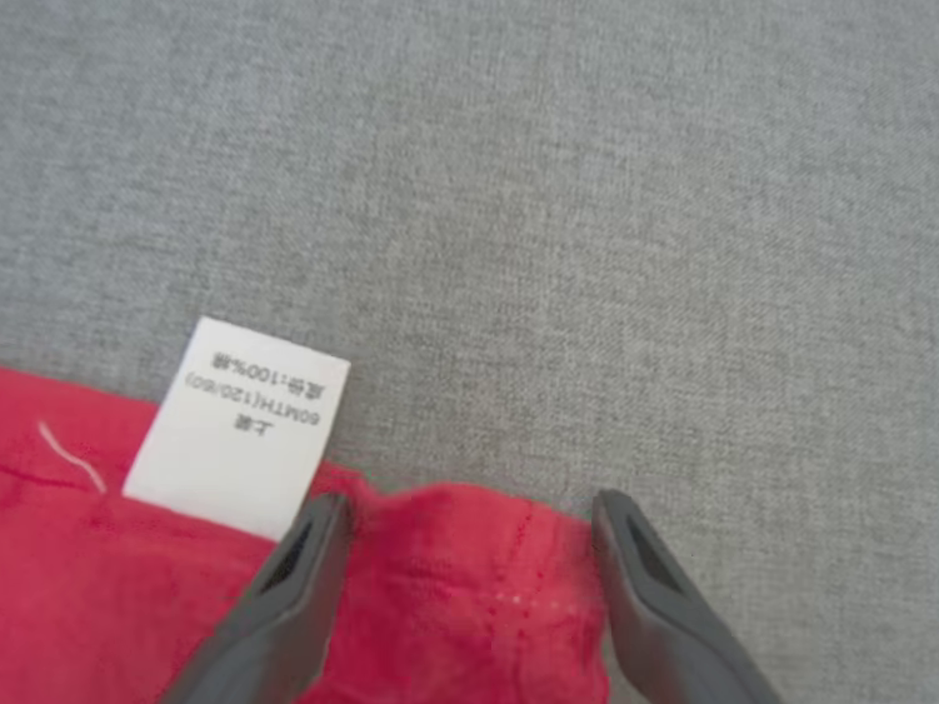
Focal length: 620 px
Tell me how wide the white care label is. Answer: about 27 millimetres
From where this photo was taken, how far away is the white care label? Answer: about 99 millimetres
